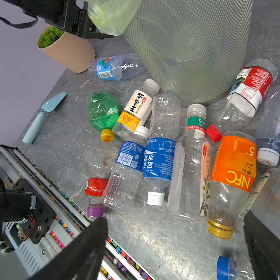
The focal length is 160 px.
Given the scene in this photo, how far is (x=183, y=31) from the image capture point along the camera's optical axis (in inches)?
7.80

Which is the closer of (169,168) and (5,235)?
(169,168)

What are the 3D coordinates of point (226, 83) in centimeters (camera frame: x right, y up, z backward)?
(17.9, 10.9, -30.0)

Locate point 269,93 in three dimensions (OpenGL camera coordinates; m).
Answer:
(0.234, 0.078, -0.246)

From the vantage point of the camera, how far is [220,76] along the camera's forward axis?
0.912 ft

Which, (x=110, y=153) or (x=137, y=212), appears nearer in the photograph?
(x=137, y=212)

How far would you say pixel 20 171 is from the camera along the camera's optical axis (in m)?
0.601

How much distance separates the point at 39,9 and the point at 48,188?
0.400 meters

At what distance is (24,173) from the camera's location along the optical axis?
0.588 m

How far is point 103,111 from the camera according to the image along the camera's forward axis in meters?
0.467

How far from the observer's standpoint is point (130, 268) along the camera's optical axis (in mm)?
338

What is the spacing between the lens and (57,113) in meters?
0.627

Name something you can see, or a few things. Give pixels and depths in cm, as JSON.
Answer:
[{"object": "yellow-white-label bottle", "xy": [135, 109], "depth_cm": 38.3}, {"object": "orange-label bottle", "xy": [234, 166], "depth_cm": 23.2}]

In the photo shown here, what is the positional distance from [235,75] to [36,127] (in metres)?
0.624

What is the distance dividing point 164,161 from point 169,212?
8.0cm

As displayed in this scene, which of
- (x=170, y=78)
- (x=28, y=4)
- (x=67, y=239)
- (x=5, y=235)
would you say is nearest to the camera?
(x=170, y=78)

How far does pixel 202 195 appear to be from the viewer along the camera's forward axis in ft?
0.811

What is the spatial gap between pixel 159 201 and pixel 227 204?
116 millimetres
